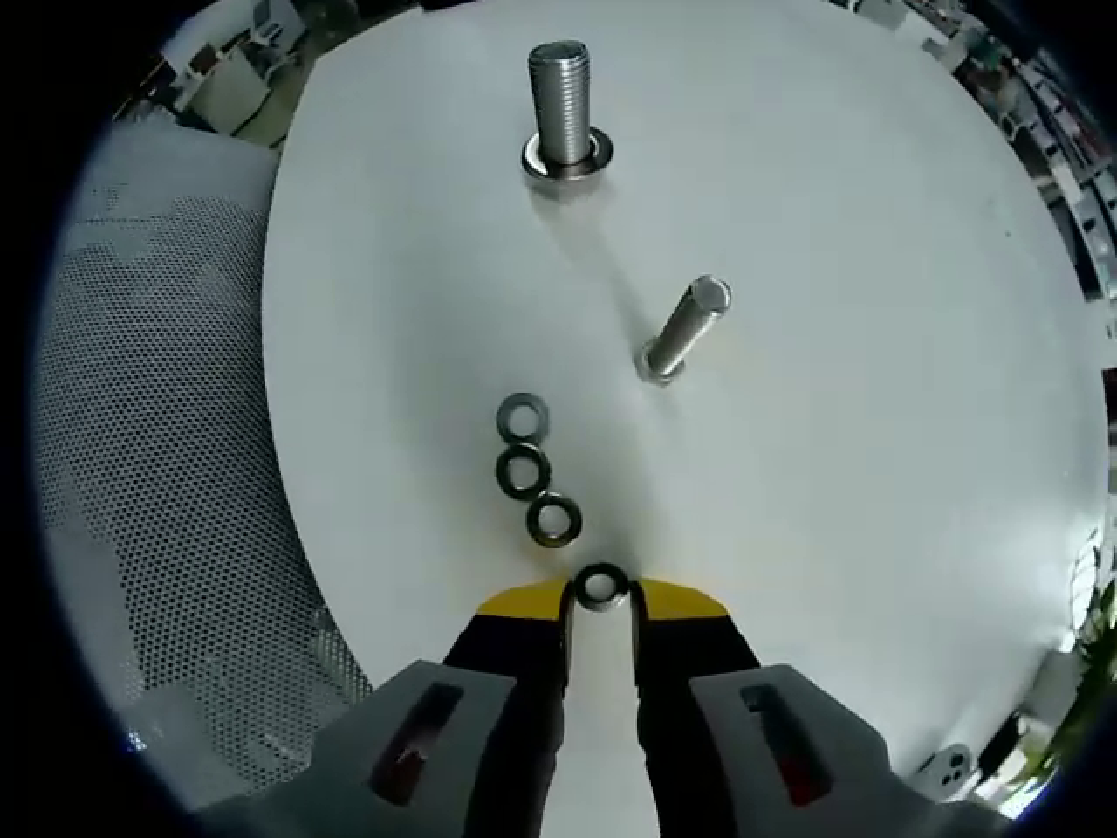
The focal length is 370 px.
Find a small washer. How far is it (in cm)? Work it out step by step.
Pixel: (548, 498)
Endpoints: (533, 500), (573, 540)
Apparent size = √((573 - 533)² + (540 - 500)²) = 57 px
Real size ≈ 2.0 cm
Distance from the camera = focal length · real size / apparent size = 370 · 2.0 / 57 = 13.0 cm
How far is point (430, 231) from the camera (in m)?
0.132
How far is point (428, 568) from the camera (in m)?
0.121
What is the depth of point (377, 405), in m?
0.126
